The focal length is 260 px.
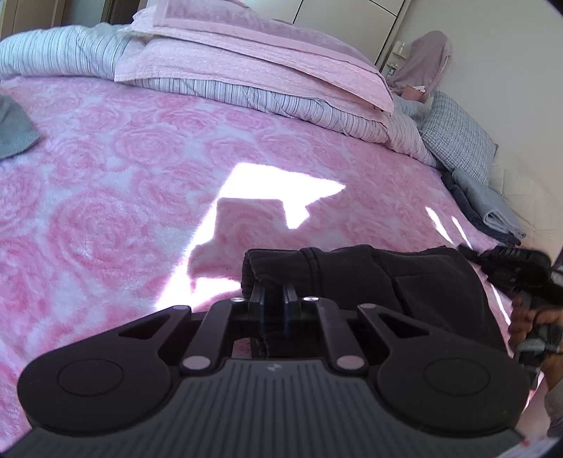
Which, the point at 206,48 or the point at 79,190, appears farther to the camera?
the point at 206,48

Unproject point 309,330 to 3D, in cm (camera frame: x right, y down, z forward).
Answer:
(1.4, 4.2, 9.8)

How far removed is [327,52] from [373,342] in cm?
69.7

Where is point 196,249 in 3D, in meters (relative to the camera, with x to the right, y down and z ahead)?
(-0.076, 0.024, 0.251)

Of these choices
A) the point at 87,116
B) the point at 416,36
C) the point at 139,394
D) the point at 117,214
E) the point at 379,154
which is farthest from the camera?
the point at 416,36

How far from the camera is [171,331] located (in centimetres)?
7.3

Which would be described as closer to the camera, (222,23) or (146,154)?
(146,154)

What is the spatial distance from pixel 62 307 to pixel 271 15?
2349mm

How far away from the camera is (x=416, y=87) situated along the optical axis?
56.63 inches

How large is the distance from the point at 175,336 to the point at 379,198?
50.1 centimetres

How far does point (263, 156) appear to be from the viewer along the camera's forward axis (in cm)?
45.7

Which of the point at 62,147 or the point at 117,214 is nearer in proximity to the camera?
the point at 117,214

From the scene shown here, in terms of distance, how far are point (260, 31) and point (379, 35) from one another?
2.075m

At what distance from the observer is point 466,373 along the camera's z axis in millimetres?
46

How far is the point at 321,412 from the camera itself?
0.044m

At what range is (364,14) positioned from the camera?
5.528 ft

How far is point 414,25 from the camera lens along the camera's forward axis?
1.578 meters

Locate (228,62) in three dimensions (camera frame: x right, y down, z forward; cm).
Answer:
(-10.9, -38.5, 53.9)

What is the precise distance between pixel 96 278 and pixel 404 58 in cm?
241.7

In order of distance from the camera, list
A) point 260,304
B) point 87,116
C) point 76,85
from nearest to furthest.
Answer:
point 260,304
point 87,116
point 76,85

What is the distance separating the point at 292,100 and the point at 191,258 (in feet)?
1.767

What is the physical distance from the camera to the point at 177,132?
424 mm

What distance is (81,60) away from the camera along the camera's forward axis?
0.449m
